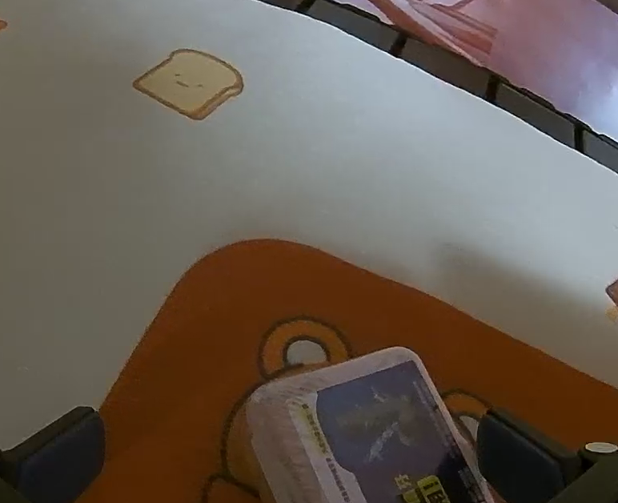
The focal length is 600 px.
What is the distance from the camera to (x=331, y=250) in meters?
0.221

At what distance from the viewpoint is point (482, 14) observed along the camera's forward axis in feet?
1.111

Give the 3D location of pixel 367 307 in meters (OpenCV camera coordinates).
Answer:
(0.020, 0.020, 0.209)

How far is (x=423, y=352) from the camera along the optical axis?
0.203m

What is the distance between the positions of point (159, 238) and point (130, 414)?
0.216 feet

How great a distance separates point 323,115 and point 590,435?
176 mm

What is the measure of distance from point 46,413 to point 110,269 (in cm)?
5.4

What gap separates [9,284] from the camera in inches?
6.98

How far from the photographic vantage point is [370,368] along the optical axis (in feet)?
0.523

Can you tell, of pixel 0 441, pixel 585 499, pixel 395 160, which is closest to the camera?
pixel 585 499

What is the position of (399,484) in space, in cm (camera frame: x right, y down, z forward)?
(2.3, 5.8, 14.1)

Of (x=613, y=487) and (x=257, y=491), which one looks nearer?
(x=613, y=487)

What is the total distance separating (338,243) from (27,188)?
117 millimetres

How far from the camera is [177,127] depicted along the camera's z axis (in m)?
0.240

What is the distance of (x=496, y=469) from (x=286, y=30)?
0.820 ft

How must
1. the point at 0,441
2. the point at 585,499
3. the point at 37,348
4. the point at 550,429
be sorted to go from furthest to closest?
the point at 550,429
the point at 37,348
the point at 0,441
the point at 585,499

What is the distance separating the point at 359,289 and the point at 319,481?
0.289 ft

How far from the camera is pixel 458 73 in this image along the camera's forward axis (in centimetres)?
33.8

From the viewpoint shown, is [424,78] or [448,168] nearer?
[448,168]

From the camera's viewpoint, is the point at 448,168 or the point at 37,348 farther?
the point at 448,168

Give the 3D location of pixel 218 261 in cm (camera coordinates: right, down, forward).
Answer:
(-3.1, 0.3, 20.4)

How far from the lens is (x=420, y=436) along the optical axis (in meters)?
0.151

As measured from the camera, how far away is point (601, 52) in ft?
1.046
